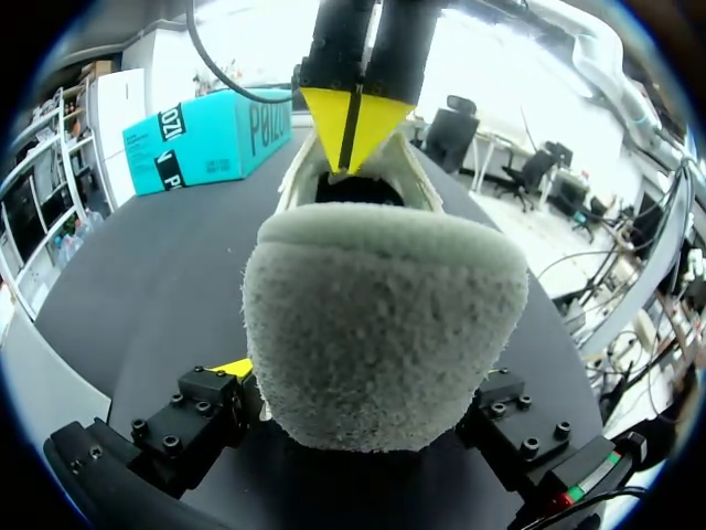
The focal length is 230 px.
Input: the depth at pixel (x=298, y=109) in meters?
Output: 2.13
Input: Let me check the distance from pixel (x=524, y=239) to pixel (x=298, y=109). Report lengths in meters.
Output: 2.80
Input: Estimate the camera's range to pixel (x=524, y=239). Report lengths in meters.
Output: 1.86
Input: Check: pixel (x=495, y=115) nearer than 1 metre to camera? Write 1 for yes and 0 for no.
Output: 0
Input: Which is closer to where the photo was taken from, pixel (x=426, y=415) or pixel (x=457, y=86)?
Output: pixel (x=426, y=415)
